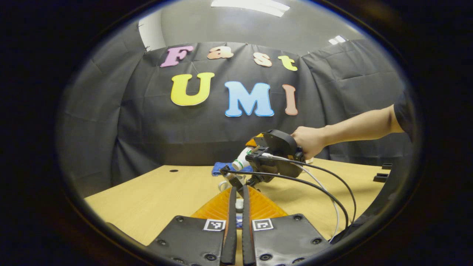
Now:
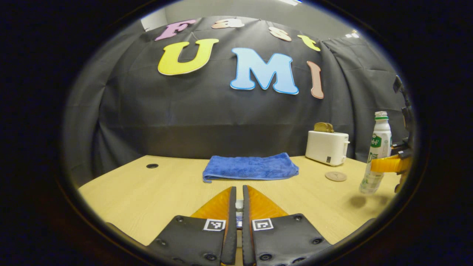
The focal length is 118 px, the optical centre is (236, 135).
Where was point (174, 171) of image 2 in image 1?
[191, 173]
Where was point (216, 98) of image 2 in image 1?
[216, 123]
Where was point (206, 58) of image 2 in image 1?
[207, 92]
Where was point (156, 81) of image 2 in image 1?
[171, 109]
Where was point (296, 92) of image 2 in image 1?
[272, 114]
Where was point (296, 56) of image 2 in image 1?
[274, 81]
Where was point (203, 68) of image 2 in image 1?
[206, 100]
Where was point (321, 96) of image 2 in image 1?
[295, 112]
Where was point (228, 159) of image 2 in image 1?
[227, 164]
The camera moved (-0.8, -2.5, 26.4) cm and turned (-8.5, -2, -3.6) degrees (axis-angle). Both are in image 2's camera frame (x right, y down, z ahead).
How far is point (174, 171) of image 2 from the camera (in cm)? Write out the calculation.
In image 1: (191, 173)
Lens distortion: too large to triangulate
Depth by eye ≈ 39.2 cm
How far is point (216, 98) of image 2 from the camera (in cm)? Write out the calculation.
In image 1: (216, 123)
Lens distortion: too large to triangulate
Depth by eye ≈ 52.0 cm
